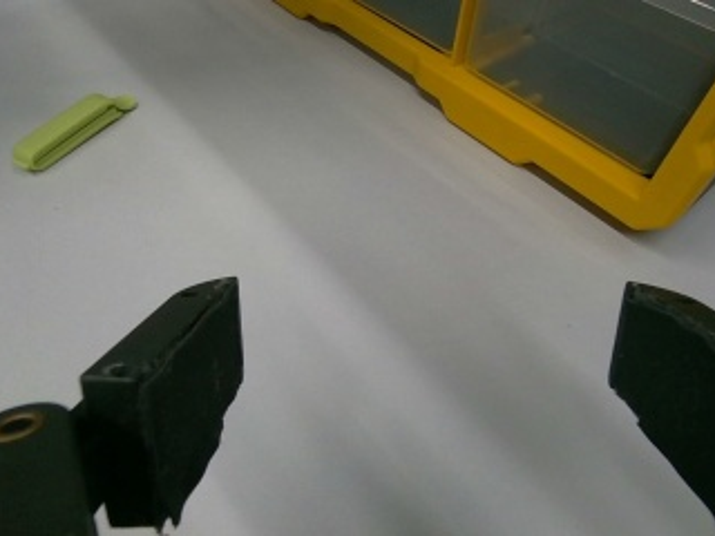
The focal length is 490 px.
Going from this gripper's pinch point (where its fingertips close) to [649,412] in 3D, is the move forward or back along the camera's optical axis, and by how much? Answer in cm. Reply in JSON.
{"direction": "back", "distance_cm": 2.6}

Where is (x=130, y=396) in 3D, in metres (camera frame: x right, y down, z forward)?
(-0.028, 0.016, 0.062)

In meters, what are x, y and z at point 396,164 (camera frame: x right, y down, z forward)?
(0.020, -0.053, 0.246)

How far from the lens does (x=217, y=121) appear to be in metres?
0.265

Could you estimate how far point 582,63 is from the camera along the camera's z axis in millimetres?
208

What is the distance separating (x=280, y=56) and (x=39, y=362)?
0.721ft

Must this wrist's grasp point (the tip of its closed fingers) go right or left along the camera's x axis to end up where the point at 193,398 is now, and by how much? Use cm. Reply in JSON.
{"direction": "left", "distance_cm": 3.9}

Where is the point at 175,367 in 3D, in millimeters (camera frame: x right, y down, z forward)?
(-25, 14, 69)

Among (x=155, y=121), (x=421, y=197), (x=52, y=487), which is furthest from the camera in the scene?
(x=155, y=121)

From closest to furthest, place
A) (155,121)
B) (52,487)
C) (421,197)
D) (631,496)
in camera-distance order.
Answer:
(52,487) < (631,496) < (421,197) < (155,121)

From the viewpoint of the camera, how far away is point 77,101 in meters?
0.274

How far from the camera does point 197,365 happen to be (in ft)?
0.250

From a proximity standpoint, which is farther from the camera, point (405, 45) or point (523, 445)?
point (405, 45)

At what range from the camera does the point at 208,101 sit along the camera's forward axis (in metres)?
0.276

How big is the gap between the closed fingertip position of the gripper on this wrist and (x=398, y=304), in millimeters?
84

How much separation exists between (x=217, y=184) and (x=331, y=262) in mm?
73

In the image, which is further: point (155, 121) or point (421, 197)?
point (155, 121)

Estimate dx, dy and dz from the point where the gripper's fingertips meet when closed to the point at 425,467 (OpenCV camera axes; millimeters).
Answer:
(8, 58, 45)

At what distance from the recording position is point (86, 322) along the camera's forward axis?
189mm

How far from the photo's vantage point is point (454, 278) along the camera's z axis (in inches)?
7.99

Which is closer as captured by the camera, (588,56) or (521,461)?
(521,461)

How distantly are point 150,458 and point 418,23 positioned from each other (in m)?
0.269

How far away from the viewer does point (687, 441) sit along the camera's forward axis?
7.7 cm

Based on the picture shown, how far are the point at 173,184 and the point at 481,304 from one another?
15.4 centimetres

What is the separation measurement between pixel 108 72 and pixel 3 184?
3.84 inches

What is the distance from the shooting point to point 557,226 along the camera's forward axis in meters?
0.222
